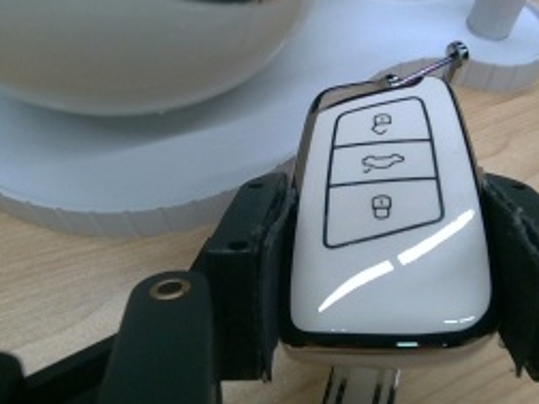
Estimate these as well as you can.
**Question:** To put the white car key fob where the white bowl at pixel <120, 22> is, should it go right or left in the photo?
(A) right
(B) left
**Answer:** B

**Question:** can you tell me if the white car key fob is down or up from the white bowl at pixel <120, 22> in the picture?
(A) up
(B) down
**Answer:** B

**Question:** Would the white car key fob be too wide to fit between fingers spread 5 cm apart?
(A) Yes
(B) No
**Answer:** B

